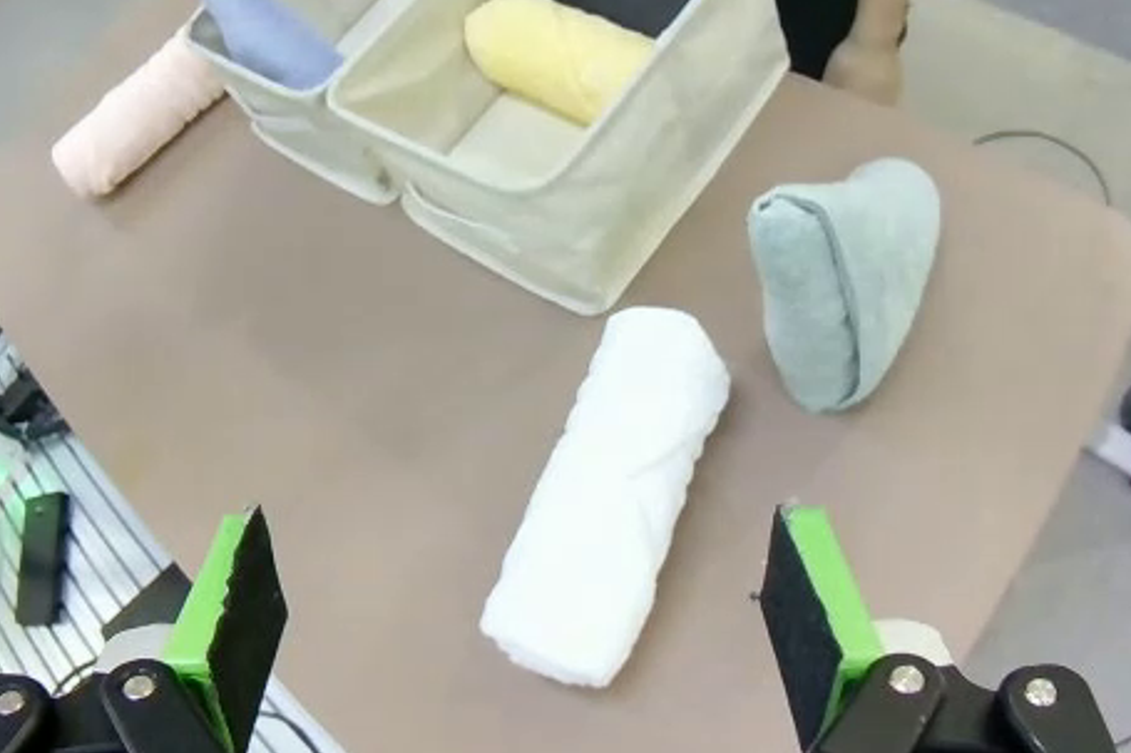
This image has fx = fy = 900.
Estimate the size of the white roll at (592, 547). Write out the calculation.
True size ≈ 21.9 cm
Endpoints: (539, 673), (690, 319)
Size in the image = sqrt((690 - 539)^2 + (673 - 319)^2) = 385 px
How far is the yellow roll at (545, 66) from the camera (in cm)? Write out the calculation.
True size ≈ 7.8 cm
Endpoints: (532, 98), (569, 9)
Size in the image = sqrt((569 - 532)^2 + (98 - 9)^2) = 96 px
Distance from the camera = focal length * true size / size in the image = 900 * 7.8 / 96 = 73.1 cm
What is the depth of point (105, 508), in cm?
88.9
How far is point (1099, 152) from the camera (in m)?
1.480
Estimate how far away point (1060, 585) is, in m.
1.179
